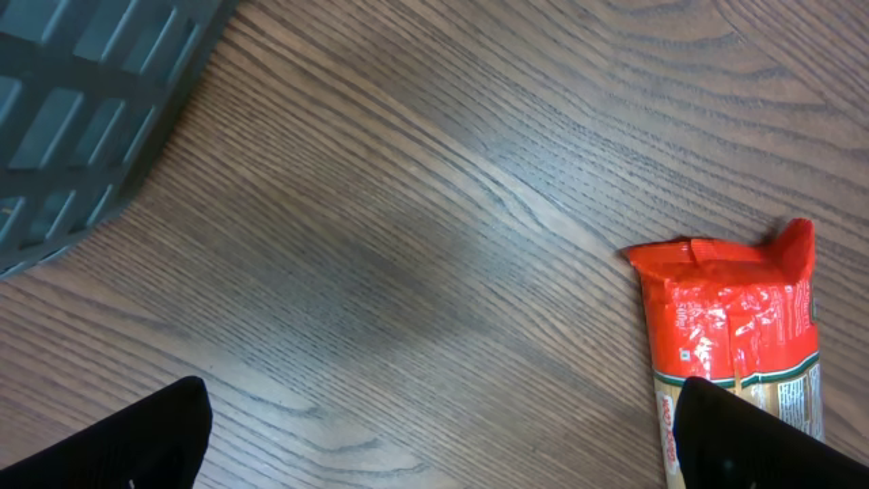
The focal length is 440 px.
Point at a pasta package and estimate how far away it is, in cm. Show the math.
Location: (728, 300)
Edges: (654, 368), (817, 339)
Apparent size = sqrt((817 - 654)^2 + (368 - 339)^2) = 166 px
True size: about 8.7 cm
Depth = focal length * true size / apparent size = 440 * 8.7 / 166 = 23.1 cm
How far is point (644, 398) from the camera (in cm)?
25.3
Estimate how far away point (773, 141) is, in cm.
23.5
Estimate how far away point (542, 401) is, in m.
0.25
